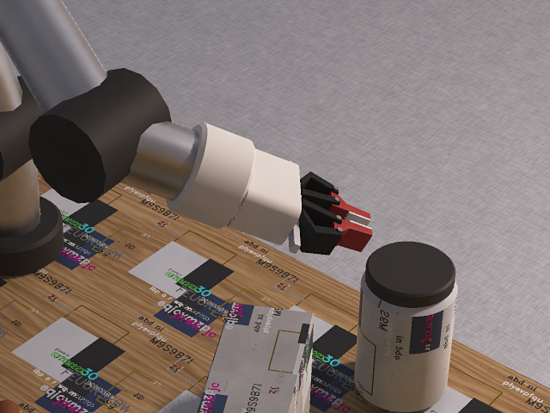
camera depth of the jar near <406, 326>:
138 cm
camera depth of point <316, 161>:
298 cm
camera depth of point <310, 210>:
130 cm
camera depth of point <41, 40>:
126 cm
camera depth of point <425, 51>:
330 cm
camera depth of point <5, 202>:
155 cm
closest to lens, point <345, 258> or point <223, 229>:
Point <223, 229>
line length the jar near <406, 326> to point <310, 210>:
15 cm
